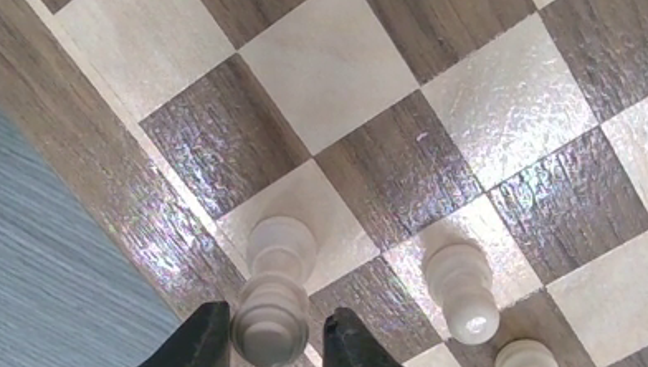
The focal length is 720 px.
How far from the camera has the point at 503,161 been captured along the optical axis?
173mm

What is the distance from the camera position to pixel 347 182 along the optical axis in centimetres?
17.6

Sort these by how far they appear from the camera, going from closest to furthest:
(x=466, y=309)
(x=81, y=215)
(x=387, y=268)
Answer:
(x=466, y=309) < (x=387, y=268) < (x=81, y=215)

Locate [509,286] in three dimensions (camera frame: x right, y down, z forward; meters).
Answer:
(0.047, 0.027, 0.184)

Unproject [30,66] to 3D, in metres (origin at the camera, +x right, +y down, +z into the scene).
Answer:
(-0.069, -0.027, 0.167)

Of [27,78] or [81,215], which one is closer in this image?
[27,78]

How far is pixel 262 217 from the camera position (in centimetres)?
17.9

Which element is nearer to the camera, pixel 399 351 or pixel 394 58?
pixel 394 58

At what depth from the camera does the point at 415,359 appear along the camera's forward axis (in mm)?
192

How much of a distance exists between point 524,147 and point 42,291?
14.6cm

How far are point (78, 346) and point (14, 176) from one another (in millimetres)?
58

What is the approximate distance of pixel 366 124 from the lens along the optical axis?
171 millimetres

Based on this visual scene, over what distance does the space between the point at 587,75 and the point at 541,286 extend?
54 millimetres

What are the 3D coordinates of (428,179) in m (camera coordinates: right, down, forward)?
(0.025, -0.001, 0.175)

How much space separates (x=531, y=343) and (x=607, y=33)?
0.079 meters

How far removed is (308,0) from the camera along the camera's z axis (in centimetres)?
16.2

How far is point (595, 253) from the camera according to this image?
0.594ft

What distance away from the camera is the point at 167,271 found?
18.4 cm

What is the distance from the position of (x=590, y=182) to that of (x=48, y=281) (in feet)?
0.510

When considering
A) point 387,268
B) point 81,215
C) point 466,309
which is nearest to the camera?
point 466,309

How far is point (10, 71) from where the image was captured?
0.167 m
